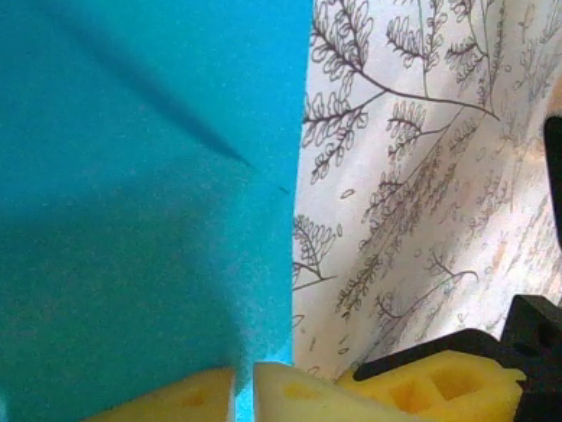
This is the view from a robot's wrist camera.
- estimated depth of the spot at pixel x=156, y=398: 7.8 centimetres
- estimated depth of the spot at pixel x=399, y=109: 11.7 centimetres
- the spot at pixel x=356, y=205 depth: 11.7 centimetres
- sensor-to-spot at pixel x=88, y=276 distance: 6.2 centimetres
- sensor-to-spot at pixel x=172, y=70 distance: 6.0 centimetres
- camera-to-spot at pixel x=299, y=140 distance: 8.5 centimetres
